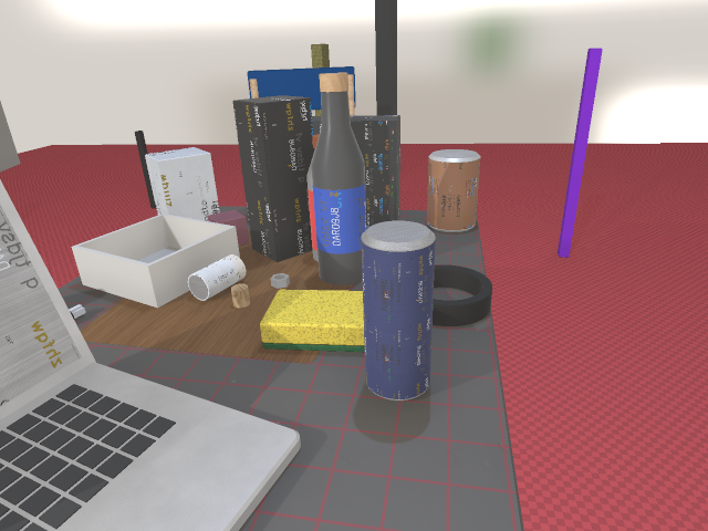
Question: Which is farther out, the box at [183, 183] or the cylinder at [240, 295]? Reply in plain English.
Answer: The box, by depth.

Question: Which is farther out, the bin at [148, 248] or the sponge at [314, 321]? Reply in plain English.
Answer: The bin, by depth.

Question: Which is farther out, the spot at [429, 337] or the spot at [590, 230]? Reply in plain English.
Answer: The spot at [590, 230], by depth.

